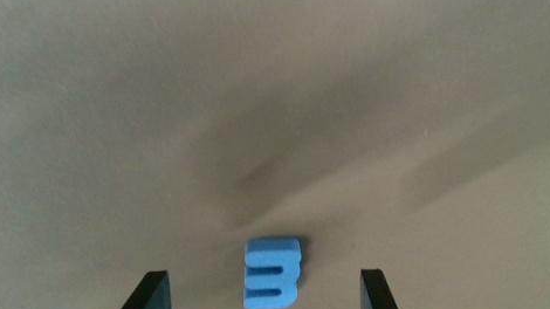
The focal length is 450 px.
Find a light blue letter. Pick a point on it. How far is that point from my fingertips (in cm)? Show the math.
Where the fingertips would meet: pixel (265, 286), depth: about 16.4 cm
Light blue letter: pixel (273, 273), depth: about 19.7 cm
Forward = object depth - fingertip depth = 19.7 - 16.4 = 3.3 cm
Right of the fingertips: about 0.1 cm
Down from the fingertips: about 0.7 cm
Total distance = sqrt(forward^2 + right^2 + down^2) = sqrt(3.3^2 + 0.1^2 + 0.7^2) = 3.4 cm
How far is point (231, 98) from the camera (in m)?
0.16
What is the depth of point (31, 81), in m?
0.15
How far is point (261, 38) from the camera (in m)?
0.15
